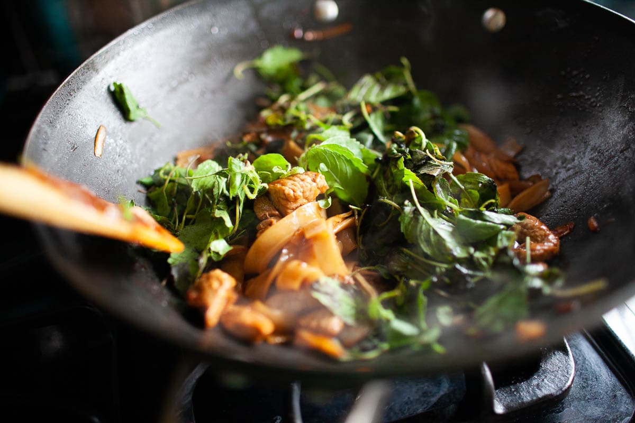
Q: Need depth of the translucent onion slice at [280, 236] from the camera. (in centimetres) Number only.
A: 33
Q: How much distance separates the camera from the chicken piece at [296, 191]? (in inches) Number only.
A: 13
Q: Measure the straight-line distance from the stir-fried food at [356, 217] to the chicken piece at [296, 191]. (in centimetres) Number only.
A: 4
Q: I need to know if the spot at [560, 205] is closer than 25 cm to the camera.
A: No.
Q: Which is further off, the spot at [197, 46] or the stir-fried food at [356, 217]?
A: spot at [197, 46]
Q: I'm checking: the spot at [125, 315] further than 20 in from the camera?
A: No.
